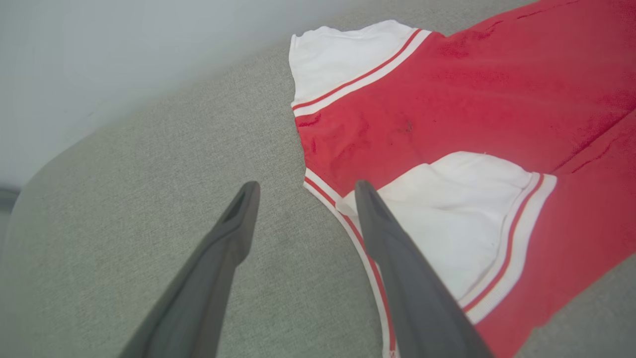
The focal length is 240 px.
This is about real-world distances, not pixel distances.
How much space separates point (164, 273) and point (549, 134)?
362mm

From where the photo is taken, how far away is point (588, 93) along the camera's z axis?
219 mm

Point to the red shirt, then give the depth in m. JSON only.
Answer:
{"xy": [446, 99], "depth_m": 0.237}

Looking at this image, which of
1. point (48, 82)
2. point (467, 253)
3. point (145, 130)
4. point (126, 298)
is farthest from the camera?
point (48, 82)

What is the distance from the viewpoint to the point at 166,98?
324 millimetres

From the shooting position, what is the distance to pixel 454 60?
0.838 ft

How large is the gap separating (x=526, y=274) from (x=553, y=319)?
0.04 m

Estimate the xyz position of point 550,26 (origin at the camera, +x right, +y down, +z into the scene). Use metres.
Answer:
(0.264, -0.164, 0.260)

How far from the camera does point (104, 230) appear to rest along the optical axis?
23.9 cm

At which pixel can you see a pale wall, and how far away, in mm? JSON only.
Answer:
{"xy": [99, 50], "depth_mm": 392}

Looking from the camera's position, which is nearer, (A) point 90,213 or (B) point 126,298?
(B) point 126,298

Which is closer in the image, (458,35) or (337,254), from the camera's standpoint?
(337,254)

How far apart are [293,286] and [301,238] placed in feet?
0.12

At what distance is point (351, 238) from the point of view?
198 mm

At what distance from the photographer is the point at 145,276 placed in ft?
0.69

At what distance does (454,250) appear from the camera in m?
0.17

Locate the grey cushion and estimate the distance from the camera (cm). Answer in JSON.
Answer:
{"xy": [124, 208], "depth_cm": 24.6}

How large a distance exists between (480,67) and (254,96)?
0.25 meters

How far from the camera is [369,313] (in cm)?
17.5

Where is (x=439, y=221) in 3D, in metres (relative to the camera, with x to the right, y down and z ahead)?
(0.093, 0.038, 0.185)
